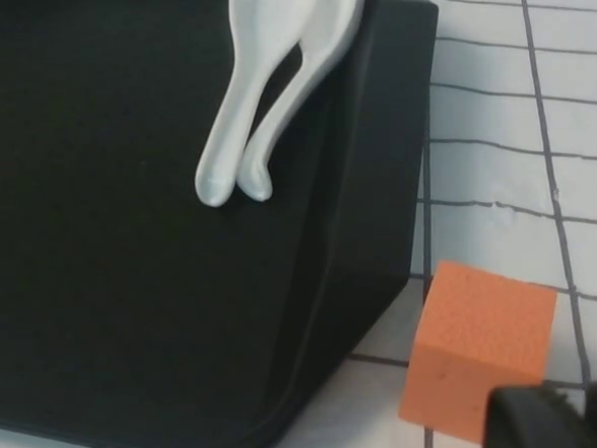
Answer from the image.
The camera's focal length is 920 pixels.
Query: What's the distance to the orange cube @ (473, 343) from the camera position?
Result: 268 mm
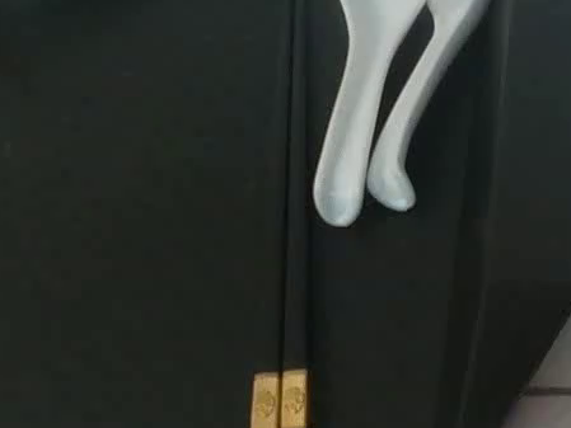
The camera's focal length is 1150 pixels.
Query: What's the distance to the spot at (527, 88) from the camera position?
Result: 346 mm
